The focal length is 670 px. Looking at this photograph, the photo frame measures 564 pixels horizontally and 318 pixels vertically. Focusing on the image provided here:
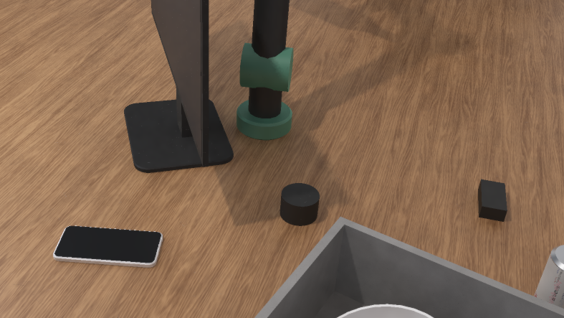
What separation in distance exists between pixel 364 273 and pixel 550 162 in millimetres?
528

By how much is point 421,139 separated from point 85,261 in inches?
25.41

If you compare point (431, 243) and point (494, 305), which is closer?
point (494, 305)

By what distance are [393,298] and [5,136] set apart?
73.3 centimetres

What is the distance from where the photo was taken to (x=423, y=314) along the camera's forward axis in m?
0.719

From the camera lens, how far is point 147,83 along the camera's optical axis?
1.355 m

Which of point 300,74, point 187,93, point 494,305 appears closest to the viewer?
point 494,305

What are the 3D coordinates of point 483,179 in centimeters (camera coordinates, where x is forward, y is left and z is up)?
(111.1, -33.3, -3.4)

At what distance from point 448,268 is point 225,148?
1.633ft

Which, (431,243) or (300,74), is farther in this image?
(300,74)

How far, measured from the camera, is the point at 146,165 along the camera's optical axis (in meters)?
1.106

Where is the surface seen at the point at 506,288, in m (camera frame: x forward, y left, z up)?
(0.767, -0.256, -0.147)

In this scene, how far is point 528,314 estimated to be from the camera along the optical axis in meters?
0.761

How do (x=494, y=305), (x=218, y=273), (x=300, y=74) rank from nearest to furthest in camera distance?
(x=494, y=305)
(x=218, y=273)
(x=300, y=74)

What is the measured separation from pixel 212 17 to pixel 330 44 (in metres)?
0.307

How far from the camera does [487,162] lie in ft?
3.921

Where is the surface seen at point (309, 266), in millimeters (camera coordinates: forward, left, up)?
(776, -31, -124)

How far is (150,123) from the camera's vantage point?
47.73 inches

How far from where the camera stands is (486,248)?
1005 millimetres

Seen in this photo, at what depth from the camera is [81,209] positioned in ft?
3.339

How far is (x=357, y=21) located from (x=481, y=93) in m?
0.417

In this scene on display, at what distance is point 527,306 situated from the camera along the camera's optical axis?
0.757 meters

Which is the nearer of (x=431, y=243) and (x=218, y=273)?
(x=218, y=273)
